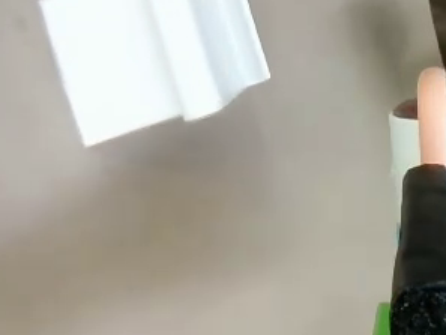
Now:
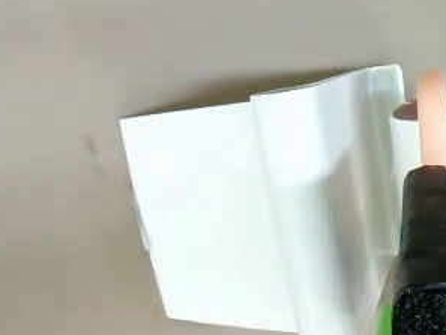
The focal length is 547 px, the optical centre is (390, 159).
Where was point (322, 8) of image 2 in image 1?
out of view
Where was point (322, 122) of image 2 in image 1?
out of view
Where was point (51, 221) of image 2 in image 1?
out of view
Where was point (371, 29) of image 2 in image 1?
out of view
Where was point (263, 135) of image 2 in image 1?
out of view
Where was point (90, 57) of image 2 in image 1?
out of view
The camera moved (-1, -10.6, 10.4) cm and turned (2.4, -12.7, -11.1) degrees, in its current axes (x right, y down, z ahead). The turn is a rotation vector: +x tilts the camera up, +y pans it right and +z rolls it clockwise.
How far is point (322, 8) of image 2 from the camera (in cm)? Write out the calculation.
Match in image 1: out of view, so can't triangulate
Estimated depth ~ 27.8 cm
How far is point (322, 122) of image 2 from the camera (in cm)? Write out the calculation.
Match in image 1: out of view, so can't triangulate
Estimated depth ~ 19.2 cm
